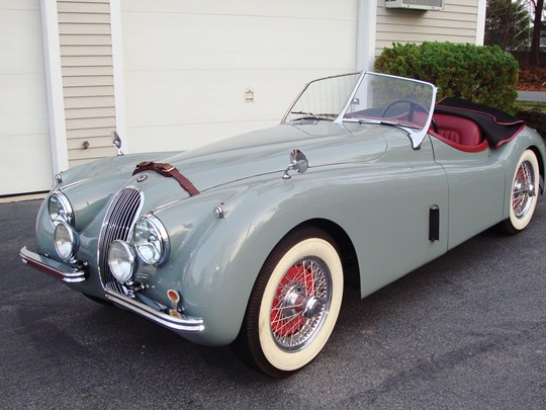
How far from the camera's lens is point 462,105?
17.3 ft

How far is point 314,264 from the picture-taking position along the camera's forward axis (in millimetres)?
3173

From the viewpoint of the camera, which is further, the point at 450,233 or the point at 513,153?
the point at 513,153

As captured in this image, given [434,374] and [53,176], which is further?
[53,176]

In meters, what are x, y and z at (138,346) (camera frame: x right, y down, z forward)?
(-0.74, 0.78, 3.47)

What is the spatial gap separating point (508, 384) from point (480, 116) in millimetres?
2619

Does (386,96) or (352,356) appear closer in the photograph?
(352,356)

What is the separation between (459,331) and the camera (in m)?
3.53

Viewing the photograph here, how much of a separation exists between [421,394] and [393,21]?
7106 millimetres

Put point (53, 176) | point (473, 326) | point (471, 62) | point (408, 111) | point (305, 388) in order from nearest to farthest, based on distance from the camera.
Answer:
point (305, 388) < point (473, 326) < point (408, 111) < point (53, 176) < point (471, 62)

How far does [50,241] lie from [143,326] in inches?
28.5

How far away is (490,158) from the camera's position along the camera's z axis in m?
4.68

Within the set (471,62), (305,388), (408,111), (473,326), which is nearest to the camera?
(305,388)

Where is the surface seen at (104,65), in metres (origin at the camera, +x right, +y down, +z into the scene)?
(-1.88, -1.56, 7.14)

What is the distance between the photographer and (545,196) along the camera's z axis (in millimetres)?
6509

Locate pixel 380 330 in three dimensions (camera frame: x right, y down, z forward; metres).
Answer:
(0.62, 0.73, 3.59)

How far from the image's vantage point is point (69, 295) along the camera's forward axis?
13.9ft

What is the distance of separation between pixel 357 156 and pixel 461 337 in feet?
3.96

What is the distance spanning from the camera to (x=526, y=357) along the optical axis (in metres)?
3.19

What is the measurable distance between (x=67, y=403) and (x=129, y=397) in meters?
0.28

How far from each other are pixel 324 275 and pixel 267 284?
48 centimetres

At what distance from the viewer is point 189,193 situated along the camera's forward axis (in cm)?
312

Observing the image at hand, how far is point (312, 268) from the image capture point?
3172mm
